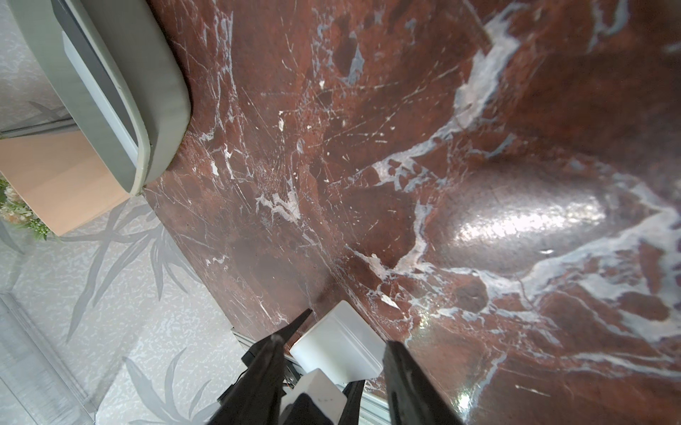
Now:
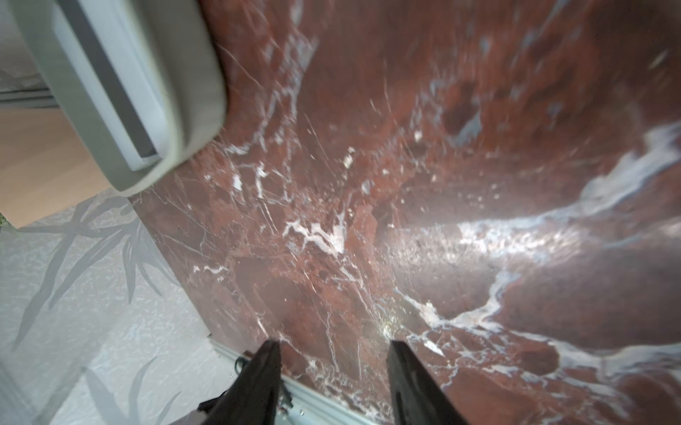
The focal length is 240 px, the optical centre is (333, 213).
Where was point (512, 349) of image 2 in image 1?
[447, 288]
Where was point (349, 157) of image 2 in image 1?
[281, 120]
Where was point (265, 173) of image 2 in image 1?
[230, 154]
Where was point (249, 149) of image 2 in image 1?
[214, 134]
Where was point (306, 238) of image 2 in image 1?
[272, 210]
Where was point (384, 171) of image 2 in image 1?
[308, 127]
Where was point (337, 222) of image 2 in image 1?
[289, 188]
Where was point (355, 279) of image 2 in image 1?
[316, 243]
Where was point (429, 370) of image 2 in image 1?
[392, 326]
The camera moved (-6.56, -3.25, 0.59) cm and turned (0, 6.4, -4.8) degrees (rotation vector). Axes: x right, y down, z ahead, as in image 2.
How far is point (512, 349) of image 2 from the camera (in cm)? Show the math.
Same point in image 1: (447, 288)
Lens distortion: small, but non-square pixels can throw off triangulation
Estimated depth ≈ 15.8 cm
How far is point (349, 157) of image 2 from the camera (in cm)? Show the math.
Same point in image 1: (281, 120)
Lens distortion: small
Without the rotation = (281, 120) rotated by (0, -6.4, 4.8) degrees = (260, 112)
Parallax in x = 260 - 349 = -89 px
Pixels from centre = 260 - 333 = -73 px
Depth = (focal length × move right - pixels from centre × move ahead) / parallax = (240 × (-6.56) - (-73) × 0.59) / (-89) = (-1574.4 - (-43.07)) / (-89) = -1531.33 / (-89) = 17.2 cm
